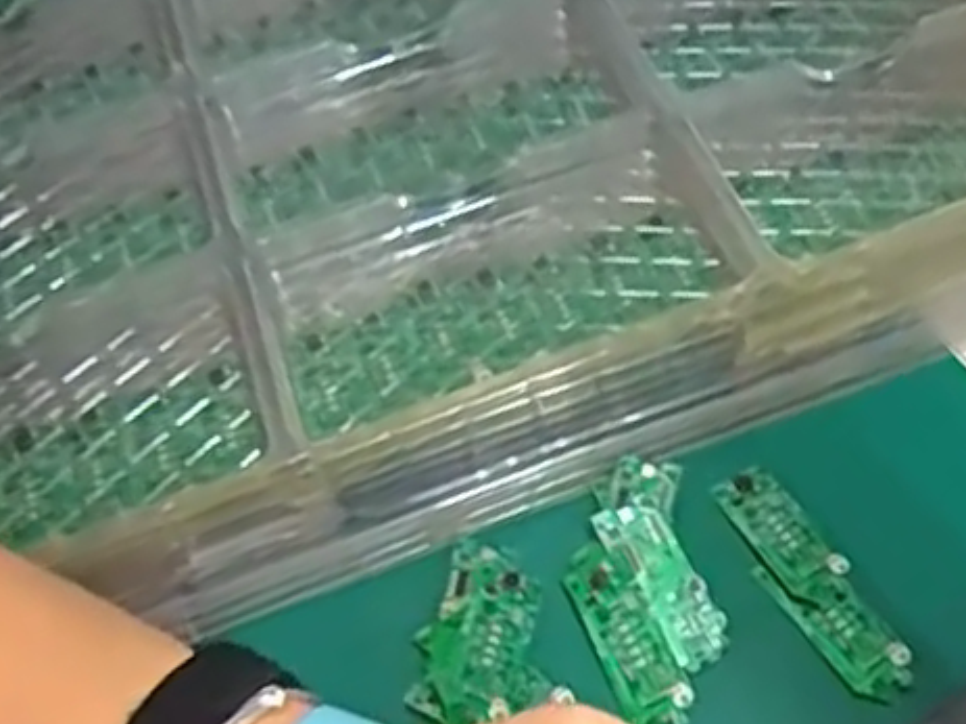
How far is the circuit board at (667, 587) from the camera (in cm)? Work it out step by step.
Edges: (616, 506), (717, 660)
Actual span: about 6.3 cm
Span in the image = sqrt((717 - 616)^2 + (660 - 506)^2) = 184 px
Focal length: about 1240 px
Distance from the camera = focal length * actual span / span in the image = 1240 * 6.3 / 184 = 42.5 cm
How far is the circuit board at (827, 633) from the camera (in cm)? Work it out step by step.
Edges: (757, 569), (882, 703)
Actual span: about 6.2 cm
Span in the image = sqrt((882 - 757)^2 + (703 - 569)^2) = 183 px
Distance from the camera = focal length * actual span / span in the image = 1240 * 6.2 / 183 = 42.0 cm
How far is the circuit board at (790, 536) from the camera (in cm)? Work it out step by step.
Edges: (731, 476), (836, 598)
Actual span: about 5.7 cm
Span in the image = sqrt((836 - 731)^2 + (598 - 476)^2) = 161 px
Distance from the camera = focal length * actual span / span in the image = 1240 * 5.7 / 161 = 43.9 cm
